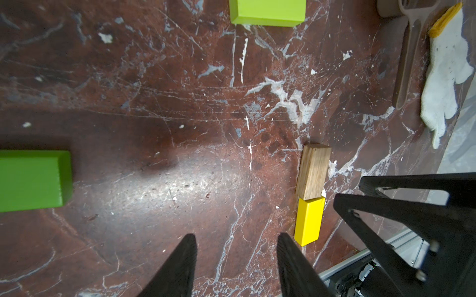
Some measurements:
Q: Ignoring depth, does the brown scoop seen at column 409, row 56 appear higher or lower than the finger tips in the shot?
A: higher
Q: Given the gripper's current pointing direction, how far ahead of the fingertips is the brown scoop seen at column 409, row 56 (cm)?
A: 16 centimetres
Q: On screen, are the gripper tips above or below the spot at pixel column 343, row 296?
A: above
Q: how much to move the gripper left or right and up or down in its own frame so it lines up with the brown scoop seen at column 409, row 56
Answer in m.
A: 0.21 metres to the right and 0.09 metres up
